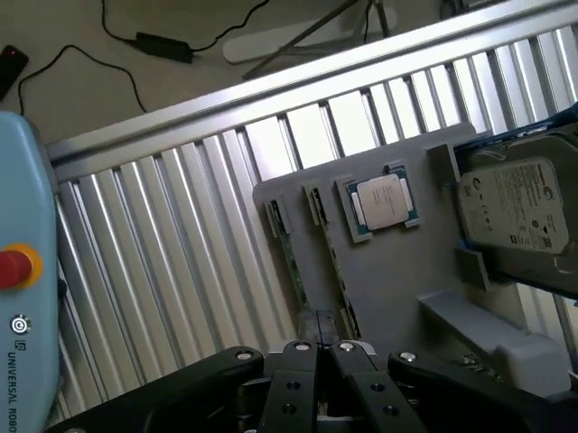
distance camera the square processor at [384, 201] 307 mm.
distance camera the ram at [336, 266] 303 mm.
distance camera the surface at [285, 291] 333 mm.
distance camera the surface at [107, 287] 334 mm.
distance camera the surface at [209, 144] 328 mm.
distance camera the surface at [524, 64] 326 mm.
